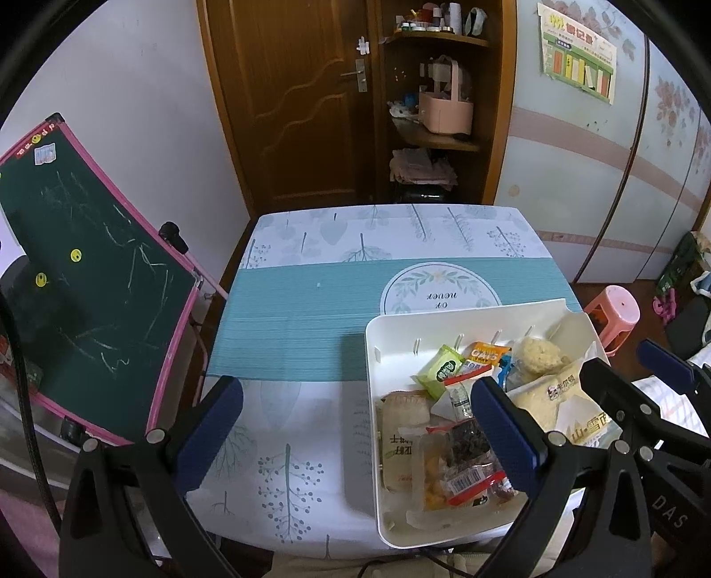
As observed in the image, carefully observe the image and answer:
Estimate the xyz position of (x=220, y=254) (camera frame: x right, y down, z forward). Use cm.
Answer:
(-73.6, -25.8, 136.8)

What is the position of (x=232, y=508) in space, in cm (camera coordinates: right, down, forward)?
(-15.2, 26.0, 24.4)

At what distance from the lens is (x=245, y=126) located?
1.24 m

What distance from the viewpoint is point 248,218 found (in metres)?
1.69

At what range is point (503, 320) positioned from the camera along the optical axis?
319 millimetres

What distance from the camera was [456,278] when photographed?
45.7 cm

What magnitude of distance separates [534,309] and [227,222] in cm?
154.7

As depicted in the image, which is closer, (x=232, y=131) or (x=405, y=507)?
(x=405, y=507)

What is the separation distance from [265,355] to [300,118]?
137.7 centimetres

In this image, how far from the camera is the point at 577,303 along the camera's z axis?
39.9 cm

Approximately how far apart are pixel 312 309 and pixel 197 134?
123.5cm

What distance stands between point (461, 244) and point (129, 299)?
74.1cm

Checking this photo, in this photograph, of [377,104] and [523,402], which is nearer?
[523,402]

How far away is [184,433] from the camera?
6.5 cm

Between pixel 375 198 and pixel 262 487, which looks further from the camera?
pixel 375 198

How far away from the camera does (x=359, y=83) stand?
1.07 meters

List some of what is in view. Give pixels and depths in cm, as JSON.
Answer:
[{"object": "white plastic bin", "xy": [400, 329], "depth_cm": 32.4}, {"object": "green packet", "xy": [440, 365], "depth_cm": 33.6}, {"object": "table", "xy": [289, 307], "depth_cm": 44.4}, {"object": "pale cake bag", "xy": [565, 400], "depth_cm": 22.7}, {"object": "barcode", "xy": [466, 479], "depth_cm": 21.2}]

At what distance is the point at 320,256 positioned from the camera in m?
0.52
